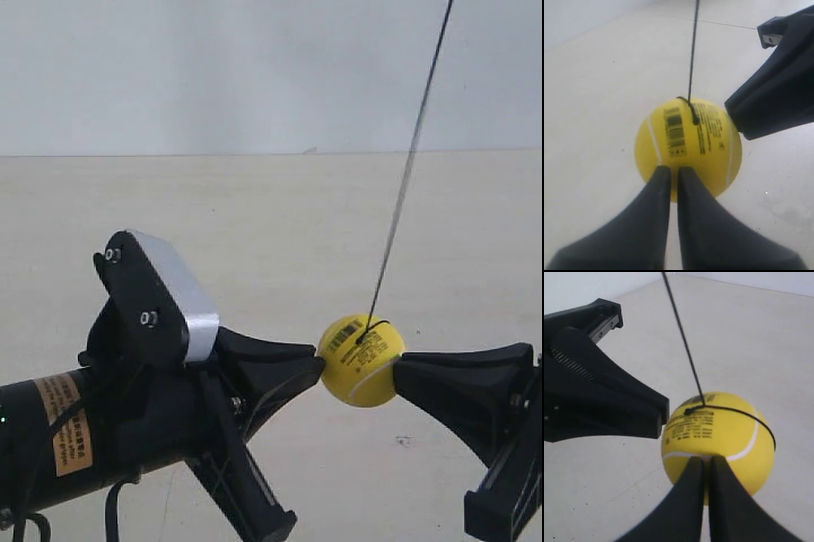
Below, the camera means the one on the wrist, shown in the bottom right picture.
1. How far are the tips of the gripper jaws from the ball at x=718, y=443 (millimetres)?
16 millimetres
